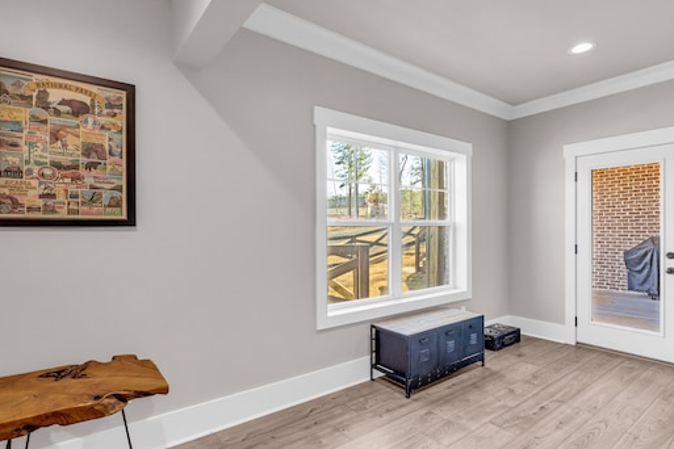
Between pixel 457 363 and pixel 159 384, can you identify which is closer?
pixel 159 384

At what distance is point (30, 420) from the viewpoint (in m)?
1.37

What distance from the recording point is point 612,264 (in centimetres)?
371

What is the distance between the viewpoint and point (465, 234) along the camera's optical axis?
4.01 metres

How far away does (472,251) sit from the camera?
408 centimetres

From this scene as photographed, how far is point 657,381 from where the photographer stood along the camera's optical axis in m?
3.01

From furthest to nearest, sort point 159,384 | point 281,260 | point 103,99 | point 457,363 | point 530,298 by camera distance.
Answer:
point 530,298 > point 457,363 > point 281,260 > point 103,99 > point 159,384

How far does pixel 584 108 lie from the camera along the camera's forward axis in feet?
12.9

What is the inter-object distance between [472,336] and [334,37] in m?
2.71

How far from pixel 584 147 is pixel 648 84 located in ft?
2.39

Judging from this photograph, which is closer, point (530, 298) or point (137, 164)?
point (137, 164)

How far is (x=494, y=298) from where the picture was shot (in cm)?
437

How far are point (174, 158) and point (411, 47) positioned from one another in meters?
2.04

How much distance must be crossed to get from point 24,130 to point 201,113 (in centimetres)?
86

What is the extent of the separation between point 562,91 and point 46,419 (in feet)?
15.8

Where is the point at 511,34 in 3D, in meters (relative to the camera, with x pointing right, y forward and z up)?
(1.32, 2.85, 1.43)

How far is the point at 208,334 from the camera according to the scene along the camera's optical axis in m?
2.35

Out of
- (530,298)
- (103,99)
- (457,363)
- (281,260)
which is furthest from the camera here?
(530,298)

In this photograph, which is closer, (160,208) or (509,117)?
(160,208)

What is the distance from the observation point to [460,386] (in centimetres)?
297

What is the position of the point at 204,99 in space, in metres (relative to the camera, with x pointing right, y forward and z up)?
(-0.81, 2.37, 0.77)

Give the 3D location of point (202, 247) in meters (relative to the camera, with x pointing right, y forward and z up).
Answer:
(-0.82, 2.35, -0.14)

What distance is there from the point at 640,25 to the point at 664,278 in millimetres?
2209
